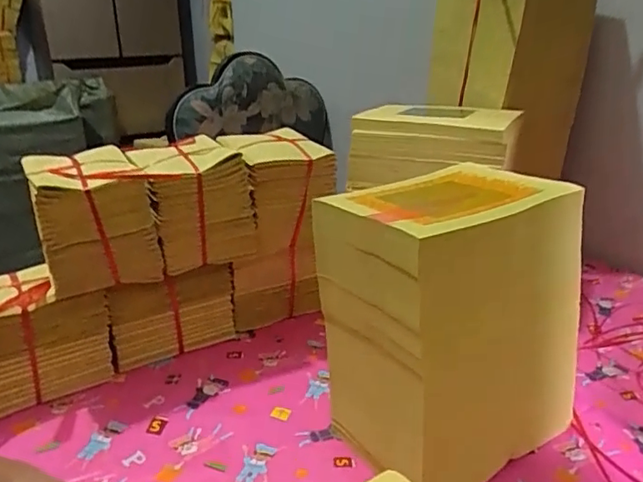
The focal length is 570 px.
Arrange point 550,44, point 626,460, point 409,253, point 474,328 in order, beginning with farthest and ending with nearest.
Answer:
point 550,44 → point 626,460 → point 474,328 → point 409,253

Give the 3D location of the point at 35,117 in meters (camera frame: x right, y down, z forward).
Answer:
(-1.002, -0.432, 2.061)

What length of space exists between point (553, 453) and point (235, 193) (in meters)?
0.485

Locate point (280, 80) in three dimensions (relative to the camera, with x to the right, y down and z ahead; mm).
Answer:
(-107, -422, 1511)

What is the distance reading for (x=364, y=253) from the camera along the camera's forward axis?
20.64 inches

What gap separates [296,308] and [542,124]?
0.565 metres

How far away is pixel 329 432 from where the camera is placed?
645 millimetres

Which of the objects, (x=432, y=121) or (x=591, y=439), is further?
(x=432, y=121)

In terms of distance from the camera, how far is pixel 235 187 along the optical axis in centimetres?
74.4

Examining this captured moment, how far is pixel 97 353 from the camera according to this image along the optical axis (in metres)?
0.724

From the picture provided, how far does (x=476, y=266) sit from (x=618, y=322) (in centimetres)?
44.5

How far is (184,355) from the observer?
2.578 feet

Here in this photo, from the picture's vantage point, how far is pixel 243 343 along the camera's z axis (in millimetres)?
821

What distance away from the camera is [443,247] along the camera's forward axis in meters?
0.470

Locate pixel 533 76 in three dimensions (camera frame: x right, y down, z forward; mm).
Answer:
(352, -274, 934)

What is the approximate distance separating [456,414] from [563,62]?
660 mm

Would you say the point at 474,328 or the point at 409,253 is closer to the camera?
the point at 409,253

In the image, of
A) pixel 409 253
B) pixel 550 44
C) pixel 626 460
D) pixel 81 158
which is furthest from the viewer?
pixel 550 44

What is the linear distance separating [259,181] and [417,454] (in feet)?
1.253

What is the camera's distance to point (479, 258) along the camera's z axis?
493 mm

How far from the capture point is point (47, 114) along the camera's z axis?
6.817 feet

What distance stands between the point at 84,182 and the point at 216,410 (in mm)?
304

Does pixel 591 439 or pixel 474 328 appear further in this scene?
pixel 591 439
